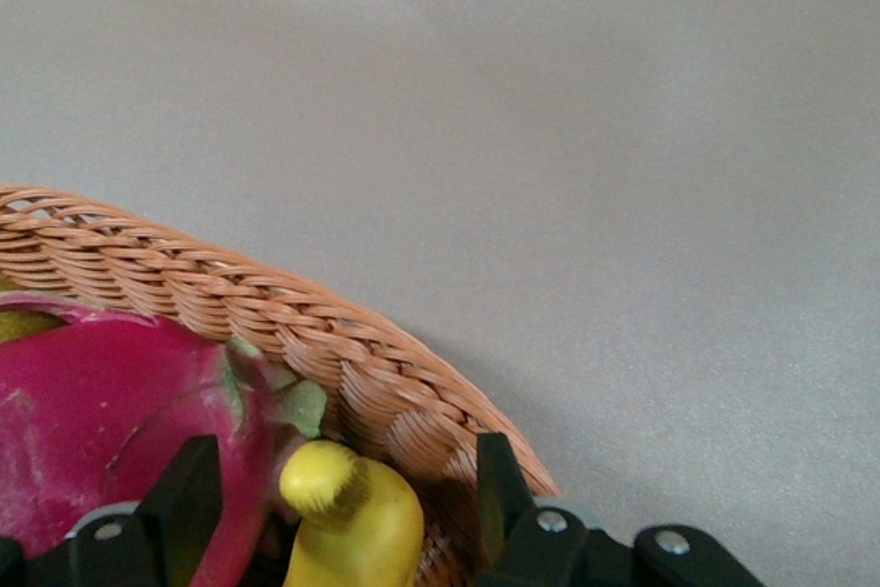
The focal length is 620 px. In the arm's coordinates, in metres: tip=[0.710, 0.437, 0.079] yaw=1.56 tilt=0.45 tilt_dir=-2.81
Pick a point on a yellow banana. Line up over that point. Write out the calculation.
Yellow banana: pixel (355, 542)
Going straight down, the gripper lands at: (347, 464)
Error right in the picture ≈ 0.001 m
Error up in the picture ≈ -0.019 m
Picture right, in the arm's axes = (cos(yaw), sin(yaw)) = (cos(1.56), sin(1.56)) = (0.011, 1.000)
Picture up, in the arm's axes = (-sin(yaw), cos(yaw)) = (-1.000, 0.011)
Move = error right × picture right + error up × picture up = 0.001 × (0.011, 1.000) + (-0.019) × (-1.000, 0.011) = (0.019, 0.001) m
Goal = tip + move = (0.710, 0.437) + (0.019, 0.001) = (0.729, 0.438) m
Distance to move = √(0.019² + 0.001²) = 0.019 m
Lined up to begin with (within 0.02 m)? 0.019 < 0.02, so yes
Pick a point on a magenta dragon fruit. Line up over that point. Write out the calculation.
Magenta dragon fruit: pixel (50, 412)
Going straight down, the gripper lands at: (347, 464)
Error right in the picture ≈ -0.068 m
Error up in the picture ≈ 0.013 m
Picture right, in the arm's axes = (cos(yaw), sin(yaw)) = (cos(1.56), sin(1.56)) = (0.011, 1.000)
Picture up, in the arm's axes = (-sin(yaw), cos(yaw)) = (-1.000, 0.011)
Move = error right × picture right + error up × picture up = -0.068 × (0.011, 1.000) + 0.013 × (-1.000, 0.011) = (-0.014, -0.068) m
Goal = tip + move = (0.710, 0.437) + (-0.014, -0.068) = (0.696, 0.369) m
Distance to move = √((-0.014)² + (-0.068)²) = 0.069 m
Lined up to begin with (within 0.02 m)? 0.069 ≥ 0.02, so no
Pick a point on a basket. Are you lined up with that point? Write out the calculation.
Basket: pixel (114, 260)
Going straight down, the gripper lands at: (347, 464)
Error right in the picture ≈ -0.087 m
Error up in the picture ≈ 0.065 m
Picture right, in the arm's axes = (cos(yaw), sin(yaw)) = (cos(1.56), sin(1.56)) = (0.011, 1.000)
Picture up, in the arm's axes = (-sin(yaw), cos(yaw)) = (-1.000, 0.011)
Move = error right × picture right + error up × picture up = -0.087 × (0.011, 1.000) + 0.065 × (-1.000, 0.011) = (-0.066, -0.086) m
Goal = tip + move = (0.710, 0.437) + (-0.066, -0.086) = (0.644, 0.351) m
Distance to move = √((-0.066)² + (-0.086)²) = 0.108 m
Lined up (within 0.02 m)? 0.108 ≥ 0.02, so no
